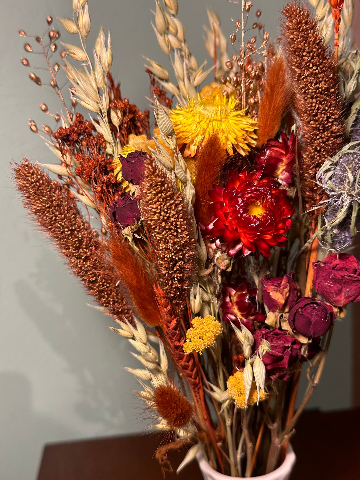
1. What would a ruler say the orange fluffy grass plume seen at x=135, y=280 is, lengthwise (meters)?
0.058 meters
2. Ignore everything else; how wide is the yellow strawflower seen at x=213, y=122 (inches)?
2.0 inches
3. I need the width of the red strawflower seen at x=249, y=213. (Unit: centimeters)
5.0 centimeters
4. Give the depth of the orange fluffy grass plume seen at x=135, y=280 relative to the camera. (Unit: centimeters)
33.5 centimeters
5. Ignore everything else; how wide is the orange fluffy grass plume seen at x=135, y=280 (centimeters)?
1.6 centimeters
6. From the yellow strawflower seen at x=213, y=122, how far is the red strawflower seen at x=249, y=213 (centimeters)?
5.8 centimeters
